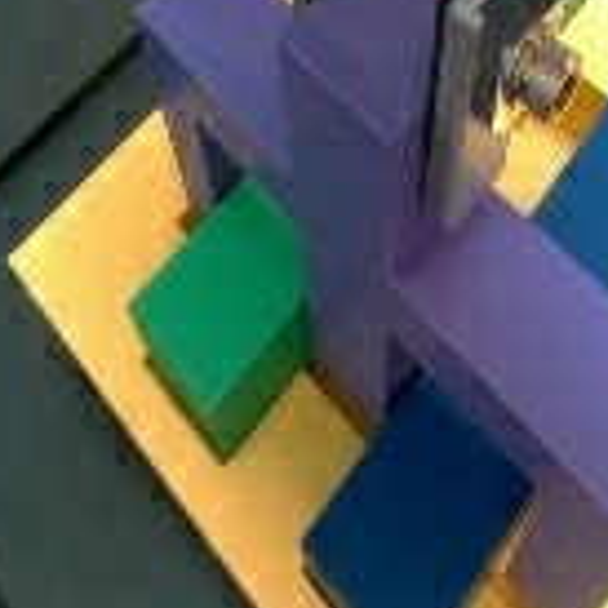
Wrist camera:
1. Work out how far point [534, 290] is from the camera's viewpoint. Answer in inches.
5.7 in
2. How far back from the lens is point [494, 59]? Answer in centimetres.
10.8 cm
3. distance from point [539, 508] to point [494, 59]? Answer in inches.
3.1 in
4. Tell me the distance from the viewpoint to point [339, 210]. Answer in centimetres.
15.0 cm
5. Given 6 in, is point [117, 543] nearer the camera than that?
no
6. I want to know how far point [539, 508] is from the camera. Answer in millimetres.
150 mm
